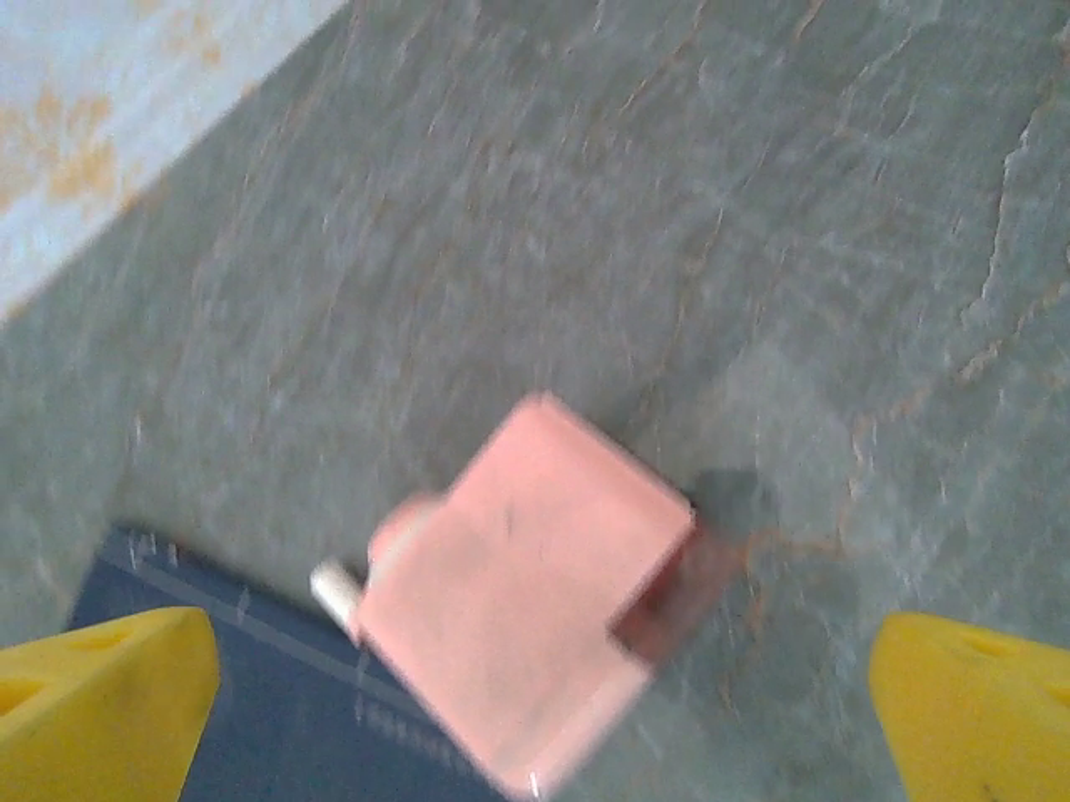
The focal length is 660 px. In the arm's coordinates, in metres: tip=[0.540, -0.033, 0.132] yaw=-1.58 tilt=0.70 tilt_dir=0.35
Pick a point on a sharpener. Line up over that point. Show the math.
Sharpener: pixel (520, 642)
Where the gripper would land: (614, 600)
Gap right in the image ≈ -0.022 m
Gap up in the image ≈ -0.010 m
Image right, in the arm's axes = (cos(yaw), sin(yaw)) = (cos(-1.58), sin(-1.58)) = (-0.009, -1.000)
Image up, in the arm's axes = (-sin(yaw), cos(yaw)) = (1.000, -0.009)
Move = gap right * image right + gap up * image up = -0.022 * (-0.009, -1.000) + (-0.010) * (1.000, -0.009) = (-0.010, 0.022) m
Goal = tip + move = (0.540, -0.033) + (-0.010, 0.022) = (0.530, -0.011) m
Distance to move = sqrt((-0.010)^2 + 0.022^2) = 0.024 m
Lined up already (within 0.02 m)? 0.024 >= 0.02, so no
